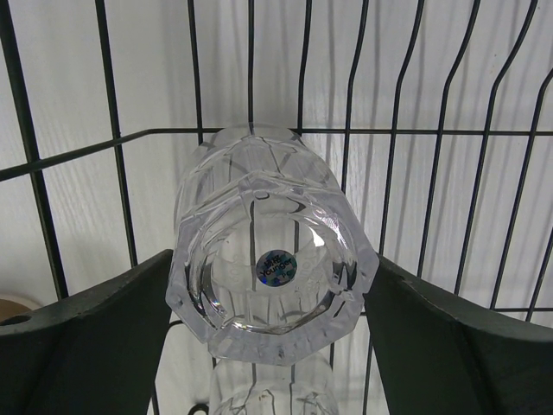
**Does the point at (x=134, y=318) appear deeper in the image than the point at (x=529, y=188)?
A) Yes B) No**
B

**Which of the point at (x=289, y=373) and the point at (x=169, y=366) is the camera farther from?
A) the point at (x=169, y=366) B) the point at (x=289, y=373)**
A

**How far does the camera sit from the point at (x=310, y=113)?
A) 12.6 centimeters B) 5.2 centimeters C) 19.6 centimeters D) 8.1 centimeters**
C

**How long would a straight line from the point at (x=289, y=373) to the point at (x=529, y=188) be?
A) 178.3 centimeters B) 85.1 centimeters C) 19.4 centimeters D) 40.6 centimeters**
C

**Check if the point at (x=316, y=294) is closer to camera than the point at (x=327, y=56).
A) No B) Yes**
B

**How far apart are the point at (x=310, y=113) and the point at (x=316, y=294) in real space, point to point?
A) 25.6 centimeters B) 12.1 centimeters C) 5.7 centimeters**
B

